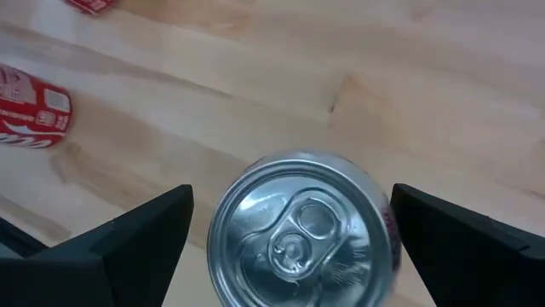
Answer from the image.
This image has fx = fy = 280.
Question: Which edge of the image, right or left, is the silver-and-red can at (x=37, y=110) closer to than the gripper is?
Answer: Left.

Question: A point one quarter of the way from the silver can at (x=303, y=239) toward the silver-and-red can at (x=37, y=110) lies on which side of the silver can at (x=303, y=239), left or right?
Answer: Left.

